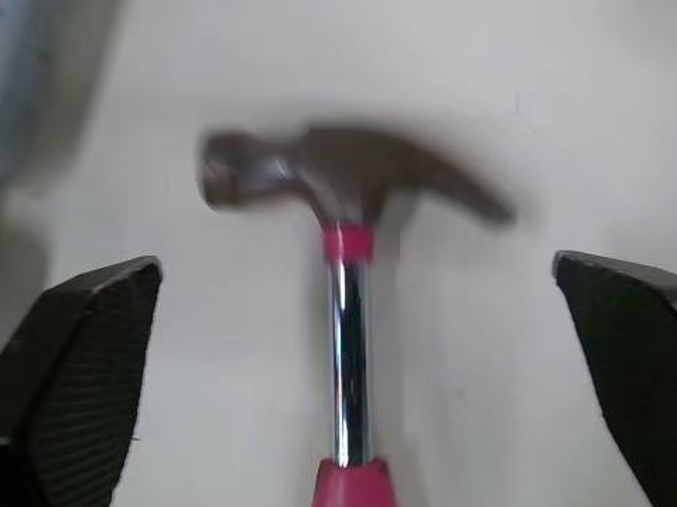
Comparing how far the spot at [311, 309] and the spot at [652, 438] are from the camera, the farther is the spot at [311, 309].
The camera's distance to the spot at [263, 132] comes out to 14 centimeters.
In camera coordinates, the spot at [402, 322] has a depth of 13 centimeters.
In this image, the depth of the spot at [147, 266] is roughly 9 centimeters.
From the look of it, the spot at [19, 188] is 15 centimeters from the camera.
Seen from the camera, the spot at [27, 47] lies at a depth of 14 centimeters.
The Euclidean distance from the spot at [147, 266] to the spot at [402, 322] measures 6 centimeters.
